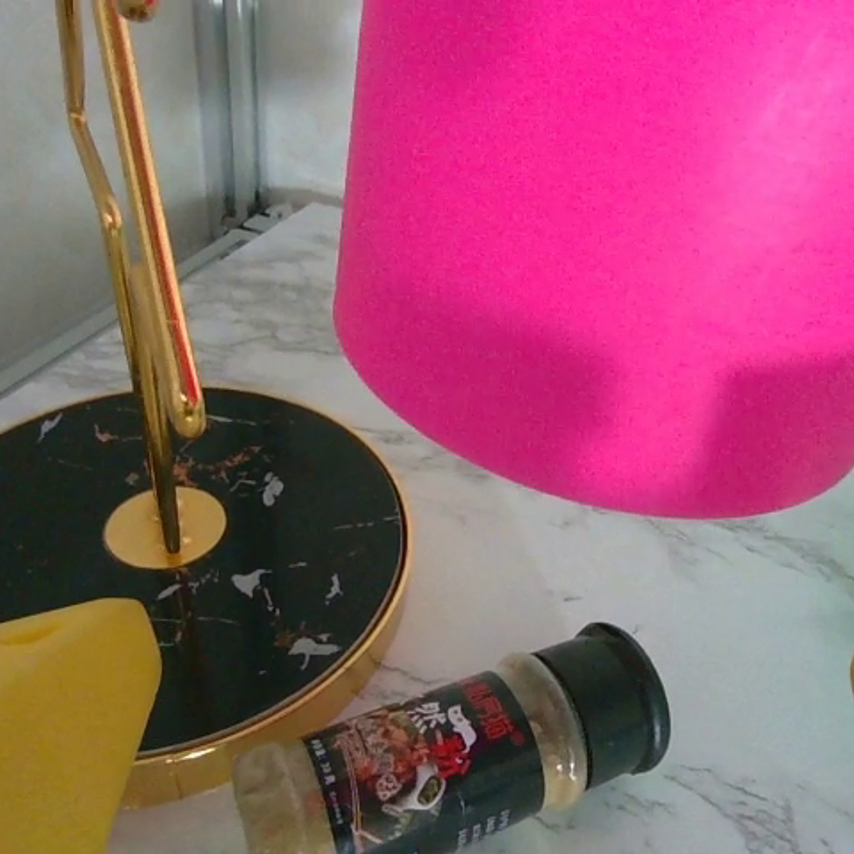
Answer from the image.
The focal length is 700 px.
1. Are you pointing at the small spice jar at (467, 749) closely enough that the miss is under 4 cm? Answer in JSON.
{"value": false}
